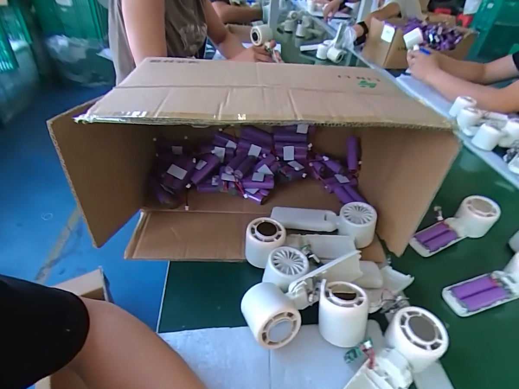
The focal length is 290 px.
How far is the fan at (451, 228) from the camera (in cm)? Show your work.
Edges: (409, 244), (499, 206)
Physical span: about 17.0 cm
Span in pixels = sqrt((499 - 409)^2 + (244 - 206)^2) = 98 px
Depth = focal length * physical span / span in pixels = 290 * 17.0 / 98 = 50.3 cm
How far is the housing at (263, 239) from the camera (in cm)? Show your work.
Edges: (263, 217), (263, 268)
Physical span: about 7.7 cm
Span in pixels = 268 - 217 = 51 px
Depth = focal length * physical span / span in pixels = 290 * 7.7 / 51 = 43.8 cm
